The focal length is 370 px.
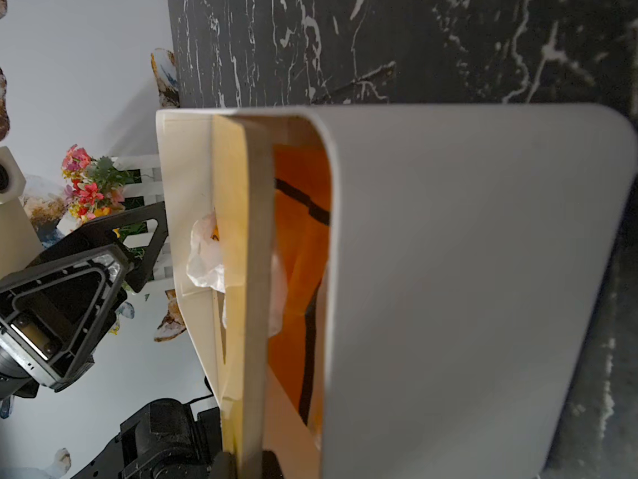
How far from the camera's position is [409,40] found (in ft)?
0.577

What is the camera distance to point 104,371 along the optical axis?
0.640 metres

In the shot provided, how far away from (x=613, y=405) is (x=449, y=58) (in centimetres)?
12.2

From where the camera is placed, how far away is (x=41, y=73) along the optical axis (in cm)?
55.0

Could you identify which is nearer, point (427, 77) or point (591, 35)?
point (591, 35)

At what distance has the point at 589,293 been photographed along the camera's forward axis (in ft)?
0.402

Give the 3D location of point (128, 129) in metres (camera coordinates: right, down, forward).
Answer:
(-0.345, -0.184, 0.625)

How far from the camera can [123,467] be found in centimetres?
36.5

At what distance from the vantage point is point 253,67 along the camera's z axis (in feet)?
1.053

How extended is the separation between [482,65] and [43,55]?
68.5 cm

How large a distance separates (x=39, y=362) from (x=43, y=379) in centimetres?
1.3

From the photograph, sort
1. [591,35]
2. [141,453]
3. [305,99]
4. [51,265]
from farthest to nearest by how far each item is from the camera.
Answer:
[141,453] > [305,99] > [51,265] > [591,35]

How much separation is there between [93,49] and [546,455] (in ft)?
2.431

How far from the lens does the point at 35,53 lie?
544 mm

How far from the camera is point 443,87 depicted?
0.164 meters

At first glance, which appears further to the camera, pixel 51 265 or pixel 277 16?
pixel 277 16

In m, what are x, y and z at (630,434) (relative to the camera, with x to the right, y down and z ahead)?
(0.088, 0.053, 0.125)

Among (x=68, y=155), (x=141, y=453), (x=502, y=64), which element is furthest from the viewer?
(x=68, y=155)

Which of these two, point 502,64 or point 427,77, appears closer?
point 502,64

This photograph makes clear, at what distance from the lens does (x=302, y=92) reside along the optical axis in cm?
25.9

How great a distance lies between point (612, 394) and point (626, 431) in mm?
10

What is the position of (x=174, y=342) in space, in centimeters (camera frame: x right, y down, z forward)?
(-29.4, 19.6, 70.6)

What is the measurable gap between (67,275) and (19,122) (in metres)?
0.504
